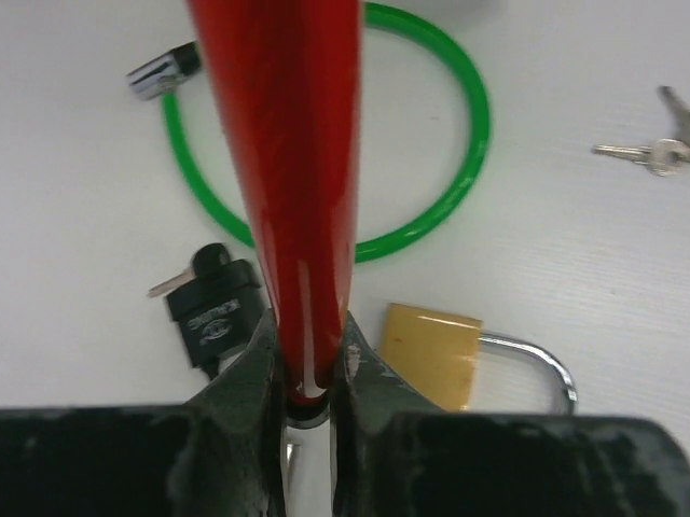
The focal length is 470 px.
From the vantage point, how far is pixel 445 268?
271 millimetres

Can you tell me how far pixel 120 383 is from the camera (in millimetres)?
293

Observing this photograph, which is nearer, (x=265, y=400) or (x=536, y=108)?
(x=265, y=400)

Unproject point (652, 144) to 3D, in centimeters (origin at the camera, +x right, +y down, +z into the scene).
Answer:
(17.0, -6.3, 26.7)

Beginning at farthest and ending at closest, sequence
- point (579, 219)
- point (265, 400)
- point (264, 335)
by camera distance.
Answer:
point (579, 219)
point (264, 335)
point (265, 400)

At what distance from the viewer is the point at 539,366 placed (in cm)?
24.7

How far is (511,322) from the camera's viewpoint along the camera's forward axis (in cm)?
25.7

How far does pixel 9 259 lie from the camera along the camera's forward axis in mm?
340

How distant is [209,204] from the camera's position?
304mm

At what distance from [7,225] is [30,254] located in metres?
0.039

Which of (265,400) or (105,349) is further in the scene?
(105,349)

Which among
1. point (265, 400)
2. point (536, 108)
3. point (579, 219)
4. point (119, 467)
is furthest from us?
point (536, 108)

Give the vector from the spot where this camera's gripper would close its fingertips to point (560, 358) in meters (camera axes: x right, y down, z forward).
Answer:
(0.122, 0.033, 0.098)

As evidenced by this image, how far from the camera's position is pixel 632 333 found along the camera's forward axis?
244 mm

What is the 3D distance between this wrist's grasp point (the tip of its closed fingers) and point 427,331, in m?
0.115

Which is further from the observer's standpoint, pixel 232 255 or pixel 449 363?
pixel 232 255

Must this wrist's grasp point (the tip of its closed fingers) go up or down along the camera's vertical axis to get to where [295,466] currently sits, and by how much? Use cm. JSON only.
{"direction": "down", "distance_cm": 9.7}

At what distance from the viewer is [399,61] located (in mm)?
315

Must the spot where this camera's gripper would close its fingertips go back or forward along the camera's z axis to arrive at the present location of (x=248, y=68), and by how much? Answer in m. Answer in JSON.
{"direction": "back", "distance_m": 0.103}

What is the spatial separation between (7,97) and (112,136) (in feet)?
0.428

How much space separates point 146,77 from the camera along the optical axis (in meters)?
0.336

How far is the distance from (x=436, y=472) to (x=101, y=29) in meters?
0.464

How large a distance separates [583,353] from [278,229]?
0.759 feet

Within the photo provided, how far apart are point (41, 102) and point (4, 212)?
0.100 meters

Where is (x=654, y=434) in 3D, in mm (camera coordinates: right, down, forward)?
(23, 13, 36)

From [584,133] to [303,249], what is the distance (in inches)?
10.47

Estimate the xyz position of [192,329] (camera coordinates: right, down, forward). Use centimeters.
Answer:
(-8.9, 4.1, 26.5)
